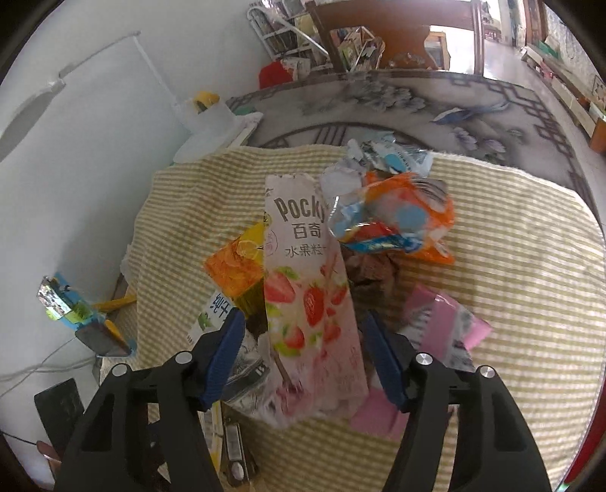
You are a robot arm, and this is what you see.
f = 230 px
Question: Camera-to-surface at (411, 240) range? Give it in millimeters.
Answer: 119

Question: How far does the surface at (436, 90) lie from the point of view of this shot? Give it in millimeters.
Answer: 298

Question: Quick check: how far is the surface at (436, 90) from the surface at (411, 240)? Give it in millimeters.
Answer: 395

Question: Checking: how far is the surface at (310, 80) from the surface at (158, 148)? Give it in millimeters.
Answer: 420

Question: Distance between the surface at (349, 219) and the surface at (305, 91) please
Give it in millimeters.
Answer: 477

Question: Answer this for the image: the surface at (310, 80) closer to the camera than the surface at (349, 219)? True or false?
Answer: False

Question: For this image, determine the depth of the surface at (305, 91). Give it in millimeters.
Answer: 439

